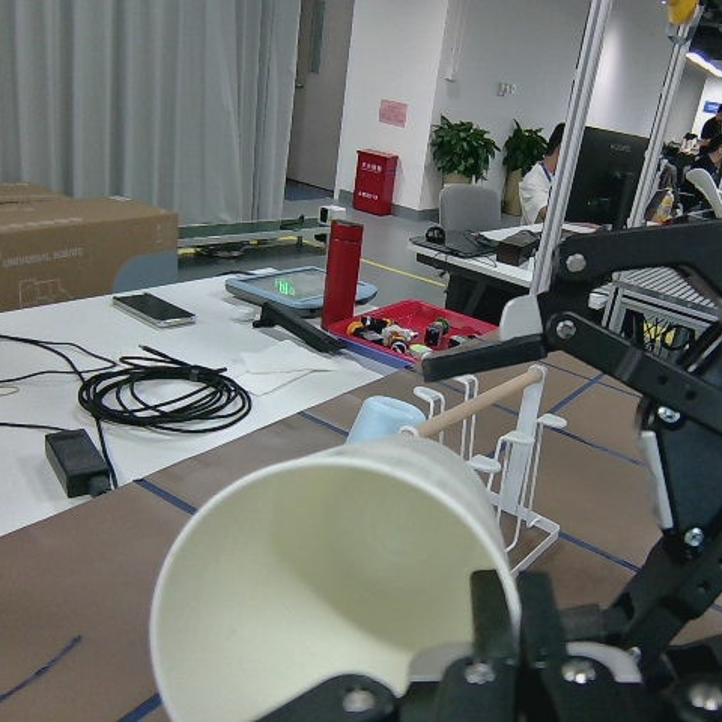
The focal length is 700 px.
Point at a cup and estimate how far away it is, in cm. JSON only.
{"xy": [328, 564], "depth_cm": 21.0}
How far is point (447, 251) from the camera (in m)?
2.244
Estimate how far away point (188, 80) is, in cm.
386.6
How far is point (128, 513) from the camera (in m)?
0.662
